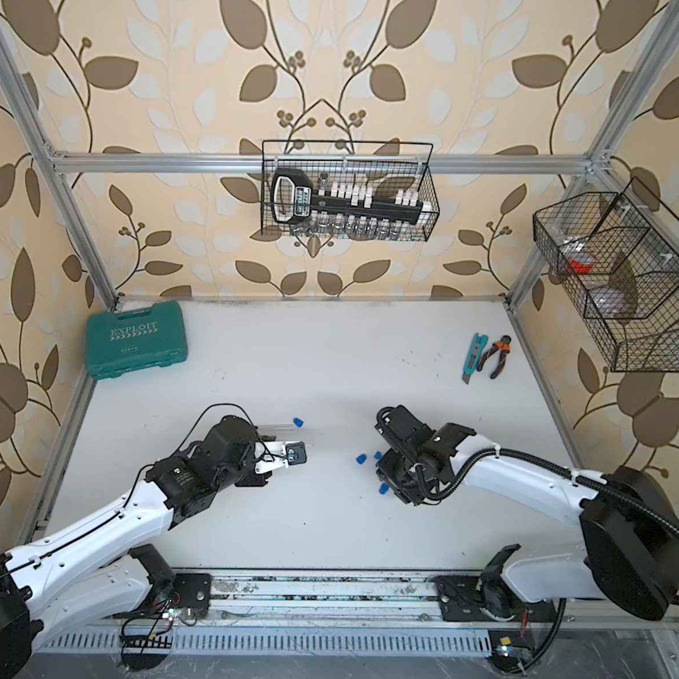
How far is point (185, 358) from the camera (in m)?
1.090
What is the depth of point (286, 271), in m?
1.192
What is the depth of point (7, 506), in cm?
82.9
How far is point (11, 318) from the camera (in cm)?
85.0
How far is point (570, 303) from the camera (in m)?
0.800
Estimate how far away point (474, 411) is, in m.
0.999
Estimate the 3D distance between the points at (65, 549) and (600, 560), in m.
0.571
